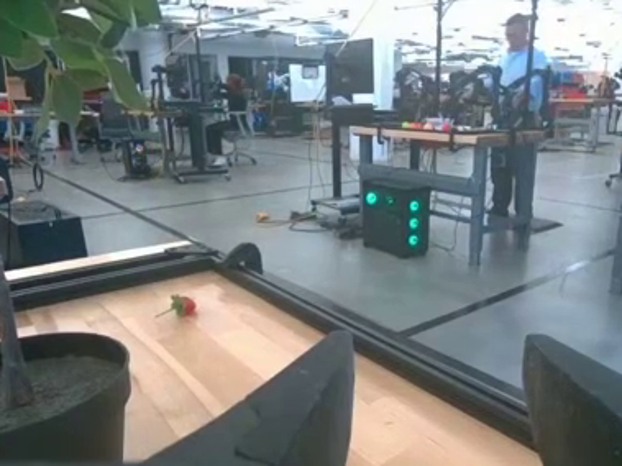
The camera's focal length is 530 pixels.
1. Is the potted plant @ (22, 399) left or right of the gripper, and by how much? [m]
left by 0.227 m
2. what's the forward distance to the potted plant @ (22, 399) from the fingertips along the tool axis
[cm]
16.9 cm
